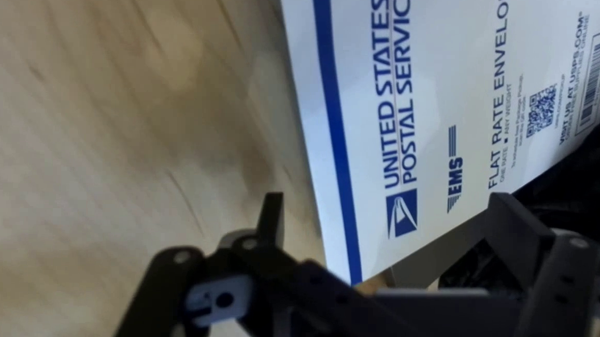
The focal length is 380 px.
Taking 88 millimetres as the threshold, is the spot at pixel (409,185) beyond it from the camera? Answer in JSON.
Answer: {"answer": true}
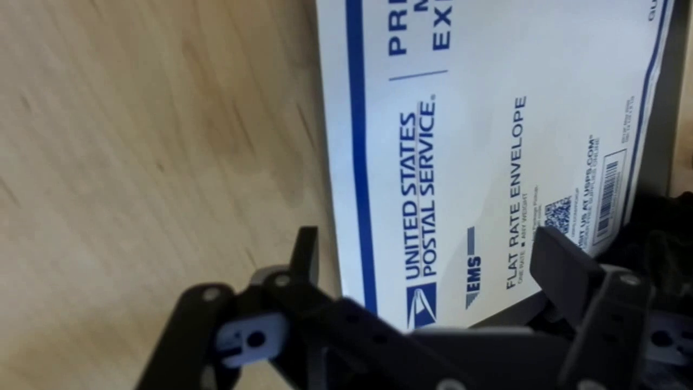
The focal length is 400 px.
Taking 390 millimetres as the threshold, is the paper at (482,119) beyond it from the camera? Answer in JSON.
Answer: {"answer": false}
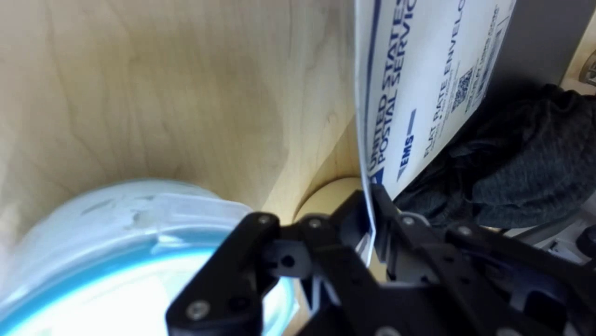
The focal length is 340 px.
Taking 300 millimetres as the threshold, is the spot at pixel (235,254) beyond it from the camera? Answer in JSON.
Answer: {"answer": false}
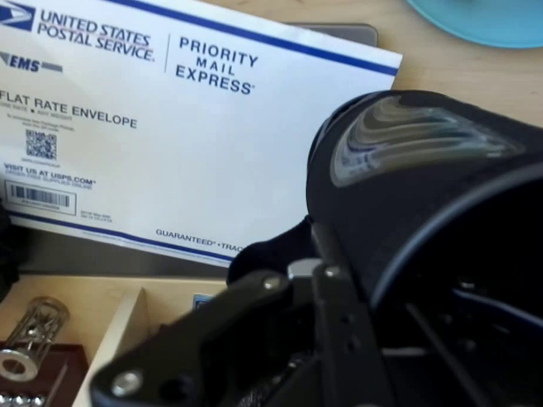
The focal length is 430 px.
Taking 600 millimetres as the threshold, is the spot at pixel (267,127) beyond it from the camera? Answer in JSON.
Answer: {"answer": false}
